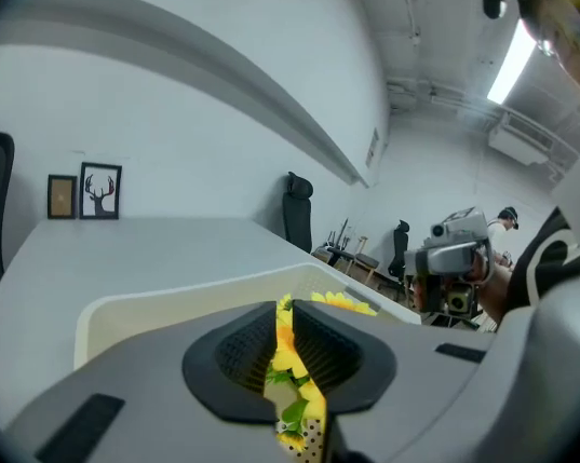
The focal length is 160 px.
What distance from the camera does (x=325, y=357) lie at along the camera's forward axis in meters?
0.079

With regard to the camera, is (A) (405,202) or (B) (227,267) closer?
(B) (227,267)

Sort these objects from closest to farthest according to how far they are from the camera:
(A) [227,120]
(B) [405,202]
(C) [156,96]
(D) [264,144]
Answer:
(C) [156,96] → (A) [227,120] → (D) [264,144] → (B) [405,202]

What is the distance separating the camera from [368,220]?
264.6 centimetres

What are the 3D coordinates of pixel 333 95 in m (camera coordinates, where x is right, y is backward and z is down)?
(0.303, -0.901, -0.932)

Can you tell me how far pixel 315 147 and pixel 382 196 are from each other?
1858mm

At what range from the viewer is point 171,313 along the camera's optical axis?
0.483 ft

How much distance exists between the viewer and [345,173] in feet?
6.239

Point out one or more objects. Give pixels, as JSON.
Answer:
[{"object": "flowers", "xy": [342, 302]}]

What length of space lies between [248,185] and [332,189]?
115.3 cm

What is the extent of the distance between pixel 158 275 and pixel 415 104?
11.518 feet

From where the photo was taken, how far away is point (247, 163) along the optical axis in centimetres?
82.4

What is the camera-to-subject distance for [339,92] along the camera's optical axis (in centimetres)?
94.1

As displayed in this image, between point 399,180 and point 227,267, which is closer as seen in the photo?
point 227,267

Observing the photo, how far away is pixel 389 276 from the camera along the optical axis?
8.023ft

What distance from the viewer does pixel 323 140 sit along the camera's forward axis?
116.8 centimetres

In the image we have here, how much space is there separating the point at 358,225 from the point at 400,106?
224.1 centimetres

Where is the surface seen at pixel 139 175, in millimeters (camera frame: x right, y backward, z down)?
(-551, -450, -203)
